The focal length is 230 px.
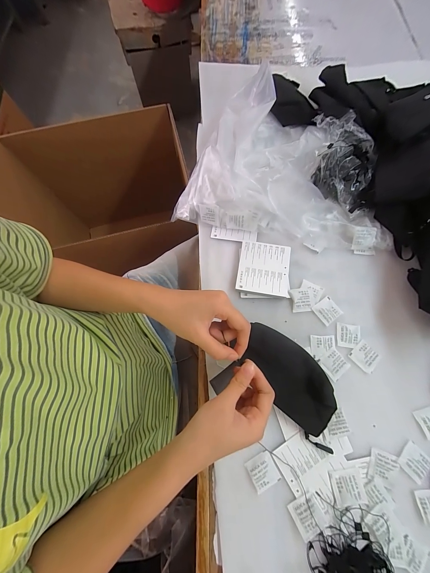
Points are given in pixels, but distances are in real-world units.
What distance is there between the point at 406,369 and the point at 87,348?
47.1cm

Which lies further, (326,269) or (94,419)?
(326,269)

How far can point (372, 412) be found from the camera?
0.347 metres

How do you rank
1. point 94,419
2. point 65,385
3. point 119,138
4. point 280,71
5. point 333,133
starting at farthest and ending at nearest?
point 119,138, point 280,71, point 333,133, point 94,419, point 65,385

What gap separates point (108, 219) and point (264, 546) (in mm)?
1311

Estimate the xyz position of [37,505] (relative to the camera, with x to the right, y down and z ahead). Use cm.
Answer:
(-14.2, 17.5, 18.1)

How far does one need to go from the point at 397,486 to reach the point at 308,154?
564mm

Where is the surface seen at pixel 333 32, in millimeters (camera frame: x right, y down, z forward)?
(344, -737, 654)

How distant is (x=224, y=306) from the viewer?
0.821 ft

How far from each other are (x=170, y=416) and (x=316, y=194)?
483 mm

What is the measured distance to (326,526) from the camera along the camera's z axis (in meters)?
0.297

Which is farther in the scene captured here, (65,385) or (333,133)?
(333,133)

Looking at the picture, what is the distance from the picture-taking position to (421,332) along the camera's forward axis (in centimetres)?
38.2

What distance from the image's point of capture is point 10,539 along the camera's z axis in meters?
0.158

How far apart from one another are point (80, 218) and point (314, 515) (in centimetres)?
136.8

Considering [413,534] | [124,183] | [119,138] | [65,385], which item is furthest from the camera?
[124,183]

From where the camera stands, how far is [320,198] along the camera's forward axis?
1.411ft

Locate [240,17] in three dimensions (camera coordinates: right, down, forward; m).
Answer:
(0.079, -0.822, 0.689)

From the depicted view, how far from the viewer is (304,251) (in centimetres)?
43.2

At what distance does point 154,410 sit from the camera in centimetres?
36.8

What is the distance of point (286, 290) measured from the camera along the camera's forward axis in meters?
0.397

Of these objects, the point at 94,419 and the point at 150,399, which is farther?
the point at 150,399

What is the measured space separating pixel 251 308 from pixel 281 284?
66mm
